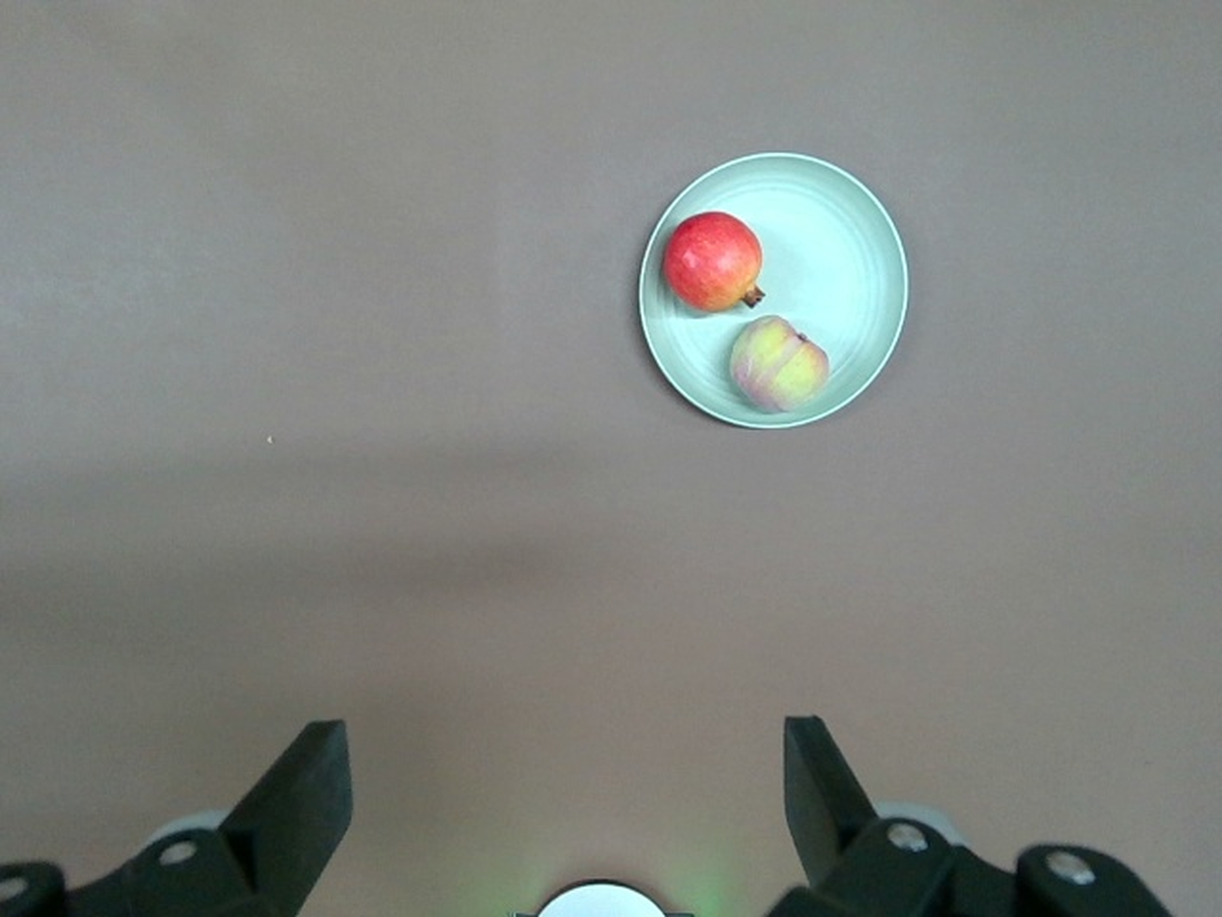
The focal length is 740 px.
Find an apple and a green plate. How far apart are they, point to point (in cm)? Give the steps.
Apple: at (778, 367), depth ≈ 57.6 cm
Green plate: at (833, 276), depth ≈ 62.4 cm
Offset across the image ≈ 10.2 cm
Depth offset = 62.4 - 57.6 = 4.8 cm
Distance = √(offset across the image² + depth offset²) = √(10.2² + 4.8²) = 11.3 cm
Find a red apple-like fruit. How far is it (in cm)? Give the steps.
Position in the image: (715, 256)
Opposite edges: (710, 212), (714, 310)
Size in the image = √((714 - 710)² + (310 - 212)²) = 98 px
Physical size ≈ 7.3 cm
Depth = focal length · physical size / size in the image = 740 · 7.3 / 98 = 55.1 cm
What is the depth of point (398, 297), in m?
0.632
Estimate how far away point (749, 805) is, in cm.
71.4
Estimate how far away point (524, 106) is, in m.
0.605
